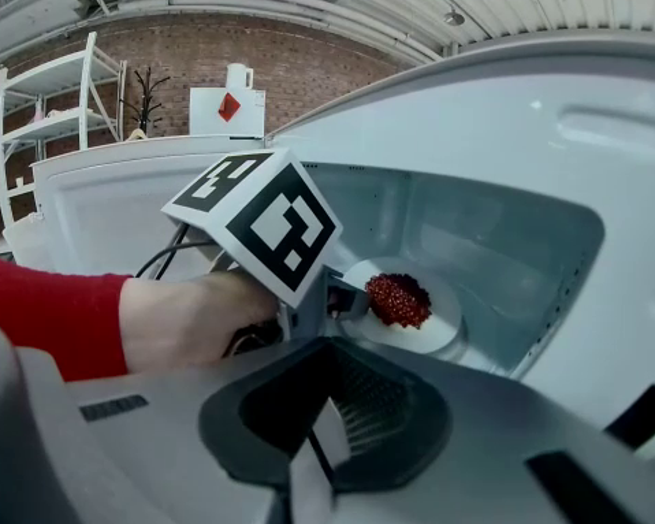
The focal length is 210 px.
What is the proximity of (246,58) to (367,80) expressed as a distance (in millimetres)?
1443

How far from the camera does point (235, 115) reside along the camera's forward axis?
1.175 metres

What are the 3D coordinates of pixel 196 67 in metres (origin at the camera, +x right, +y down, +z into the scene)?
(-1.276, -1.796, 1.273)

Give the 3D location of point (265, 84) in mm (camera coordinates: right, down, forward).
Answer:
(-642, -1777, 1611)

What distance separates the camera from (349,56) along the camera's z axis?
175.6cm

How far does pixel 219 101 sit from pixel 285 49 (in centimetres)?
121.7

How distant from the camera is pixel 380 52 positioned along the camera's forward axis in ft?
6.035

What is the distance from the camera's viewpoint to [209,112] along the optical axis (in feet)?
3.576

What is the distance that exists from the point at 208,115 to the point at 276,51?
4.127 feet

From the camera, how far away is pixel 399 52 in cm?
179.0

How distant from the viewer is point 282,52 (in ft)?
4.934

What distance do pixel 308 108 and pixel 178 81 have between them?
1364mm

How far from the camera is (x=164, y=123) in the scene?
4.633ft

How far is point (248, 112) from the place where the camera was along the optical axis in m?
1.201

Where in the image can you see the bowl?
(443,327)
